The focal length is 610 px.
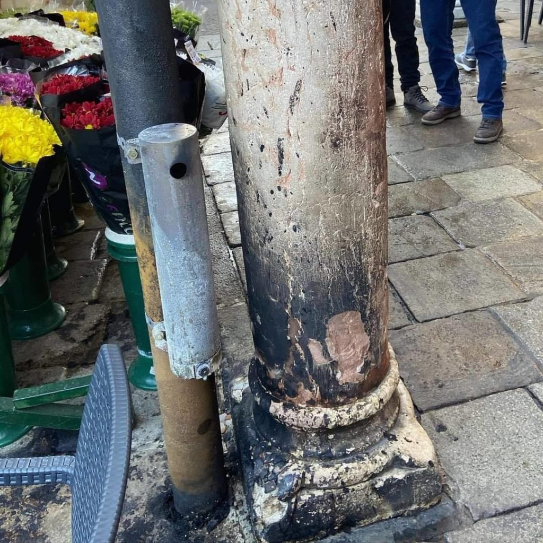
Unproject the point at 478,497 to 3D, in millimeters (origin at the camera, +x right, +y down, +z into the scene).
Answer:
(625, 683, 1844)

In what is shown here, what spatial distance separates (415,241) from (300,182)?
1.94 meters

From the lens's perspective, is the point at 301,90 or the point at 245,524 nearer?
the point at 301,90

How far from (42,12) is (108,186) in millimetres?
2000

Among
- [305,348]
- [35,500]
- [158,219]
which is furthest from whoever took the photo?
[35,500]

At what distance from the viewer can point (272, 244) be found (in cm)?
154

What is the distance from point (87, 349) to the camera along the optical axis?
2.77 metres

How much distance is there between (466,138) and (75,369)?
3.20 meters

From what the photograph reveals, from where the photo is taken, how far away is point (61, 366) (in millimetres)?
2660

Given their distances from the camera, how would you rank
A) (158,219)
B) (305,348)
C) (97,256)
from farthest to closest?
1. (97,256)
2. (305,348)
3. (158,219)

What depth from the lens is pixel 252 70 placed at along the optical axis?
53.9 inches

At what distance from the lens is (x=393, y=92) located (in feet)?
17.1

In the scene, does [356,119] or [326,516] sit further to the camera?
[326,516]

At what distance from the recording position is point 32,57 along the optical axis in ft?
8.87

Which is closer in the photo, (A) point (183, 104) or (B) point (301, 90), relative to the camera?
(B) point (301, 90)

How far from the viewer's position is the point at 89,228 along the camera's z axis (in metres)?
3.85

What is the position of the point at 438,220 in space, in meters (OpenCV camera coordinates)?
(0.94, -0.29, 3.41)

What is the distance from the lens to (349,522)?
69.6 inches

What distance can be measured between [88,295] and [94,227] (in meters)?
0.83

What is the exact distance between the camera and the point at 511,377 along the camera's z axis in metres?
2.27

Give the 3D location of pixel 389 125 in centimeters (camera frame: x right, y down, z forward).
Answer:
(92, -113, 475)

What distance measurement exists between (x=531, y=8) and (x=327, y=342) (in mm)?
5915

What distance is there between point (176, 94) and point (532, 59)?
18.5 feet
